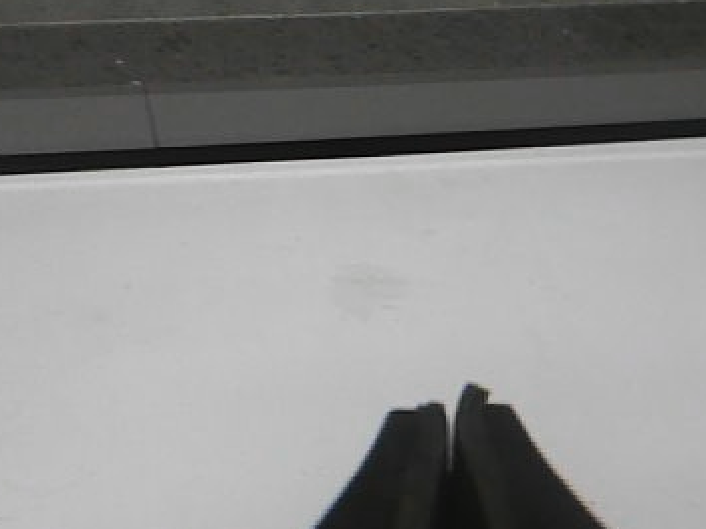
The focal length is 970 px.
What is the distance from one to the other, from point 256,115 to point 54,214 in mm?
130

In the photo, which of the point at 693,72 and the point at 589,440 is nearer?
the point at 589,440

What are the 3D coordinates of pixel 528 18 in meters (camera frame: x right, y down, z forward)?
(0.102, -0.143, 0.555)

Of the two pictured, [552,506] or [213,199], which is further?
[213,199]

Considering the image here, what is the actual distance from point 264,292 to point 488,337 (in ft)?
0.397

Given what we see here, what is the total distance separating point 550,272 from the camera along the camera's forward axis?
1.680 ft

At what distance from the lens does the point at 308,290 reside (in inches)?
20.15

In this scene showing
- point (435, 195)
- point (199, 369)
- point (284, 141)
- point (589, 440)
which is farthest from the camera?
point (284, 141)

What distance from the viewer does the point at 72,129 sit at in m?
0.604

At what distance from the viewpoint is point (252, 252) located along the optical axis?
54.1 centimetres

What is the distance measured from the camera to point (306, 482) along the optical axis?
1.351 feet

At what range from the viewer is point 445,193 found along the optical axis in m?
0.578

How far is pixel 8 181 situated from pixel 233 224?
0.484ft

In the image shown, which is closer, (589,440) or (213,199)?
(589,440)

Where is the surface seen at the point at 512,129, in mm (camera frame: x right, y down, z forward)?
(102, -87, 616)

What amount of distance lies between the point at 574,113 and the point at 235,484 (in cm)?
33.1

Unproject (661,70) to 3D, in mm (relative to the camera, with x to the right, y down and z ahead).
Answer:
(192, -121, 589)

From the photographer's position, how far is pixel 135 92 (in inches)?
23.16

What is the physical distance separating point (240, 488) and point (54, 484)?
0.077m

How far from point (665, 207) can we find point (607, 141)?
8.7 cm

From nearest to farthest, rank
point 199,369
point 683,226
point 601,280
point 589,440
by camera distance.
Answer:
point 589,440
point 199,369
point 601,280
point 683,226

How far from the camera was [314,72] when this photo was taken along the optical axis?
57.8cm

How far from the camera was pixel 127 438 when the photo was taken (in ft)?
1.437
